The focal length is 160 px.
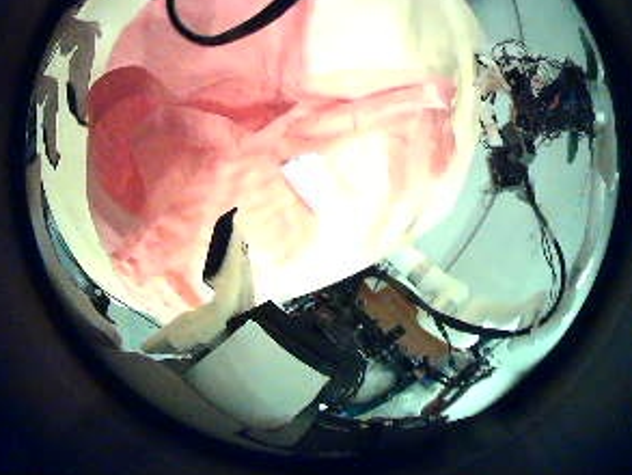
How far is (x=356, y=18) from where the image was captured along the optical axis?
56 mm

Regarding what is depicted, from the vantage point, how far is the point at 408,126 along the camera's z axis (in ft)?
0.610

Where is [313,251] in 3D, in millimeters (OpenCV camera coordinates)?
(-4, 25, 301)

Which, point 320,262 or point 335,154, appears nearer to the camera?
point 335,154

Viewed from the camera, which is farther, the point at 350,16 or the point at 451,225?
the point at 451,225

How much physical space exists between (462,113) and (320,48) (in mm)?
424

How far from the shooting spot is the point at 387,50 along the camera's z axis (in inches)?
3.63

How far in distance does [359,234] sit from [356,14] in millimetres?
350

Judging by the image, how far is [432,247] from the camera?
1.271 metres

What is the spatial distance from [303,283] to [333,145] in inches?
11.83

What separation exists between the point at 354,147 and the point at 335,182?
0.166 feet

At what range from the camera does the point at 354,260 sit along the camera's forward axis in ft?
1.331

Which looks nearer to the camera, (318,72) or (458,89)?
(318,72)

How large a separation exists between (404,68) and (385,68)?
4.2 cm

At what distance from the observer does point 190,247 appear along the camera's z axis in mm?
192

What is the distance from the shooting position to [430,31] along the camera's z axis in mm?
70

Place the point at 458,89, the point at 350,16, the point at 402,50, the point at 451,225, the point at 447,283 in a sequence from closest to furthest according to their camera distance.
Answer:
the point at 350,16, the point at 402,50, the point at 458,89, the point at 447,283, the point at 451,225

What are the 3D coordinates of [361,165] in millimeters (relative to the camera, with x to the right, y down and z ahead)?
(62, -92, 199)

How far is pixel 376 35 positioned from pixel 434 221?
0.648 m

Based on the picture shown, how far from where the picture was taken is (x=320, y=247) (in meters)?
0.300

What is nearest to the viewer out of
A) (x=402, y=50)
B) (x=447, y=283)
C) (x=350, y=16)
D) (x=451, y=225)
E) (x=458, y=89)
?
(x=350, y=16)

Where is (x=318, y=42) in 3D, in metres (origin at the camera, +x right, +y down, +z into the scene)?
(0.000, -0.169, 0.073)

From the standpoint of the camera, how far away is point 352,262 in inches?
16.10
